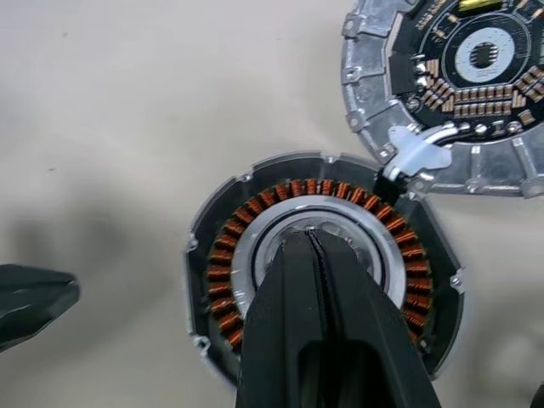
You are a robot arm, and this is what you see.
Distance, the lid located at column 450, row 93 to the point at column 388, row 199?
1.7 inches
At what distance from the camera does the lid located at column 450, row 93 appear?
4.5 inches
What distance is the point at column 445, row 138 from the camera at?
4.6 inches
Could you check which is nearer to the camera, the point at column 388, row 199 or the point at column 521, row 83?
The point at column 521, row 83
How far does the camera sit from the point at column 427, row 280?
4.5 inches
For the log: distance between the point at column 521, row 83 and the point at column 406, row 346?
3.7 inches
